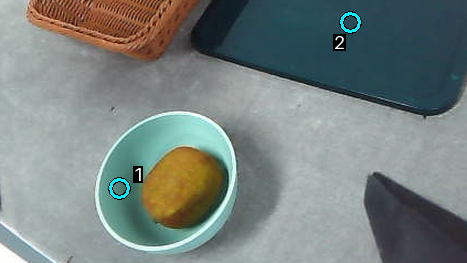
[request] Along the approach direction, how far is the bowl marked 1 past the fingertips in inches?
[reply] 10.4 inches
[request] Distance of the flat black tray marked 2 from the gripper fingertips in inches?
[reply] 16.2 inches
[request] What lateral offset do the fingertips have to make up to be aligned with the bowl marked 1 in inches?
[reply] 2.2 inches left
